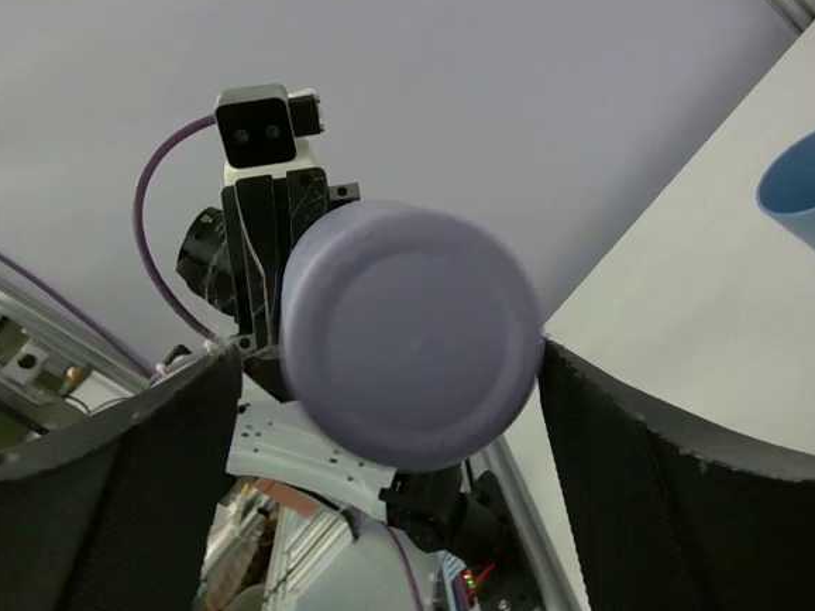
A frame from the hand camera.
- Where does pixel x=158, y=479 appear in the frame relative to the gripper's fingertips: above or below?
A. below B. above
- A.
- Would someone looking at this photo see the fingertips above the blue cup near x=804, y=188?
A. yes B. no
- B.
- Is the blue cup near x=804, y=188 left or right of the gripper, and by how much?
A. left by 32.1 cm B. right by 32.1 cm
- B.
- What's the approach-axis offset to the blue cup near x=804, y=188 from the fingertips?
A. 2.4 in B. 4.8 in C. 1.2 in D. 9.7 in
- D.
